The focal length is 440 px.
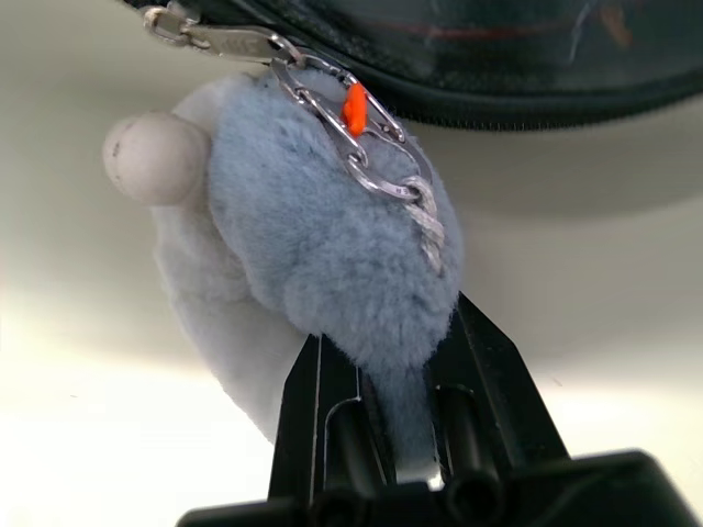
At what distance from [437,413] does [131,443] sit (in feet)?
0.33

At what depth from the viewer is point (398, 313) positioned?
0.06 m

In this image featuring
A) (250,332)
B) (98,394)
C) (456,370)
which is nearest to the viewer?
(456,370)

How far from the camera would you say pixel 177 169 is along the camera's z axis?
2.82 inches

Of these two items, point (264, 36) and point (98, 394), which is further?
point (98, 394)

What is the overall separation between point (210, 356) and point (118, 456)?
57 mm

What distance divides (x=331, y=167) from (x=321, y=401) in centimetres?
3.6

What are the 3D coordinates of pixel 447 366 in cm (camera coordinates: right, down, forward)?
(1.5, 1.5, 6.3)

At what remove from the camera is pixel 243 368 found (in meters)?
0.09

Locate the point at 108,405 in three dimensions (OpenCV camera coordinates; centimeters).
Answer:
(-6.6, 4.0, 11.9)

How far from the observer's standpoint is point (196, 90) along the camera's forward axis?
8.0 cm

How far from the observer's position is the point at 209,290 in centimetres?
8.7

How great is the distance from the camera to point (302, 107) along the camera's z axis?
2.86 inches

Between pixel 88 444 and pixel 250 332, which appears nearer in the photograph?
pixel 250 332

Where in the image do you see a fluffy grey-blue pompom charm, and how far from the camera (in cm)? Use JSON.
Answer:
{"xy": [320, 264], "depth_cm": 6.8}

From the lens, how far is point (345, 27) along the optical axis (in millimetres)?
79

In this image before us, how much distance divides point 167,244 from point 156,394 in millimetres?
53

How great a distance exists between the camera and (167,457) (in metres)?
0.12
